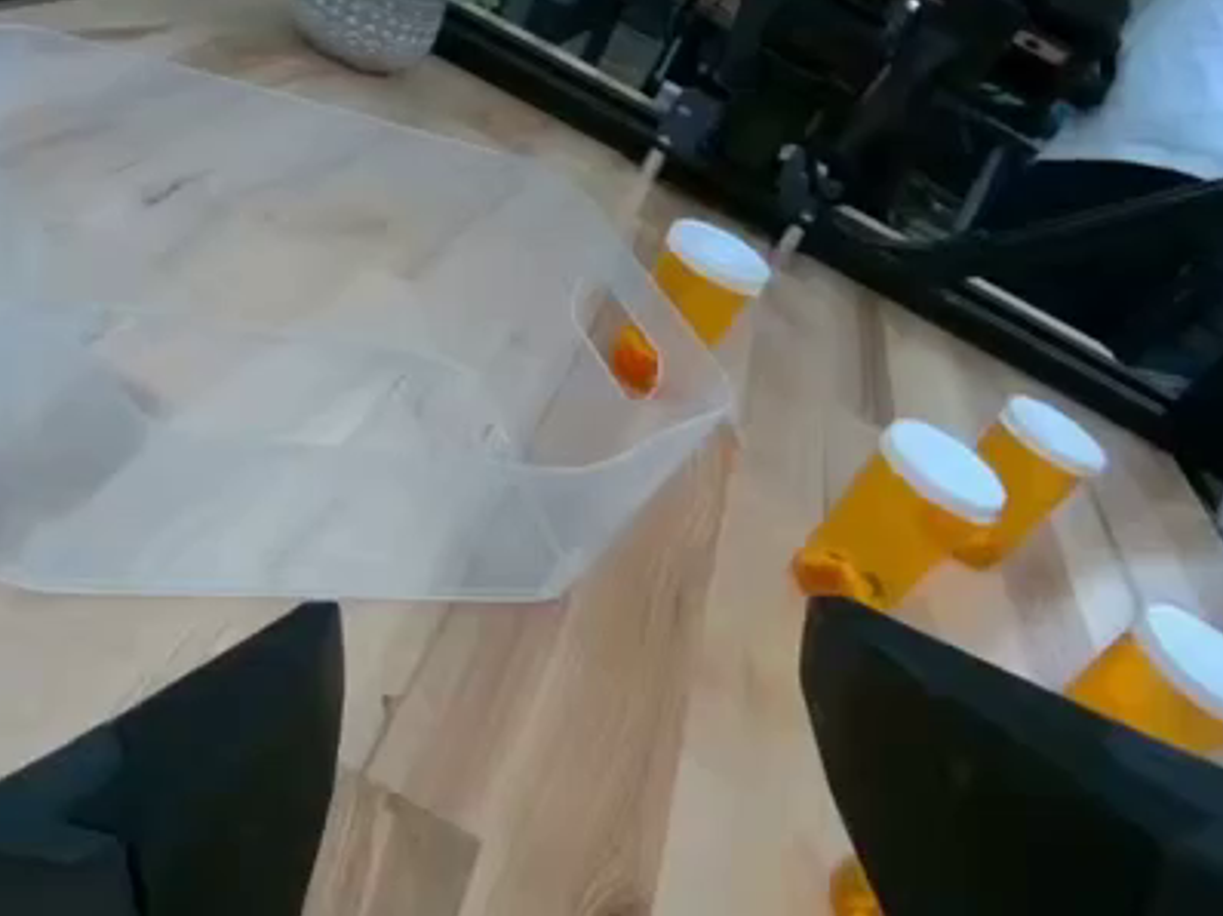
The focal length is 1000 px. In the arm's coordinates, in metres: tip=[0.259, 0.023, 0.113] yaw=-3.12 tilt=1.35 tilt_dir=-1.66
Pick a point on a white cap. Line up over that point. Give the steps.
White cap: at (932, 459)
Spot straight below the gripper: below the picture
Error right in the picture ≈ 0.170 m
Error up in the picture ≈ 0.199 m
Picture right, in the arm's axes = (cos(yaw), sin(yaw)) = (cos(-3.12), sin(-3.12)) = (-1.000, -0.022)
Picture up, in the arm's axes = (-sin(yaw), cos(yaw)) = (0.022, -1.000)
Move = error right × picture right + error up × picture up = 0.170 × (-1.000, -0.022) + 0.199 × (0.022, -1.000) = (-0.166, -0.203) m
New position = tip + move = (0.259, 0.023) + (-0.166, -0.203) = (0.093, -0.180) m
Length of the move = √((-0.166)² + (-0.203)²) = 0.262 m
Lined up to begin with (within 0.02 m)? 0.262 ≥ 0.02, so no
